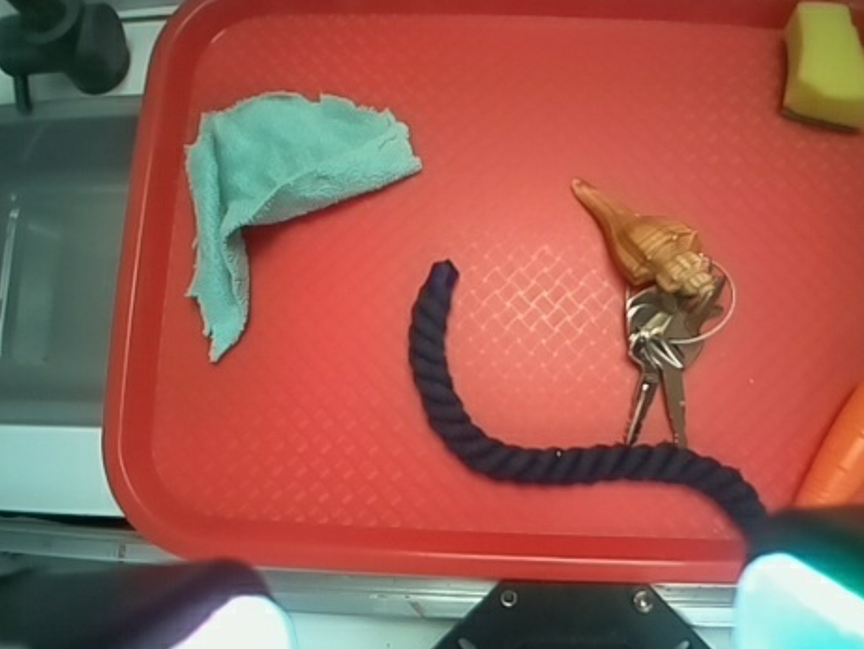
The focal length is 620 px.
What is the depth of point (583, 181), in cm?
30.2
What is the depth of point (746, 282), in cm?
30.1
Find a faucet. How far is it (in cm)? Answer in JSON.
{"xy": [38, 25], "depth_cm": 26.8}
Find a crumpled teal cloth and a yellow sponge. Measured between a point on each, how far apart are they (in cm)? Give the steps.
Crumpled teal cloth: at (261, 188), depth ≈ 29.4 cm
Yellow sponge: at (833, 68), depth ≈ 28.9 cm
Offset in the image plane ≈ 28.3 cm
Depth offset = 29.4 - 28.9 = 0.5 cm
Total distance = √(offset in the image plane² + depth offset²) = √(28.3² + 0.5²) = 28.3 cm
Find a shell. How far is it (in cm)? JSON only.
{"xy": [651, 246], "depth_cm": 27.0}
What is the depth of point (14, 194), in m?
0.306
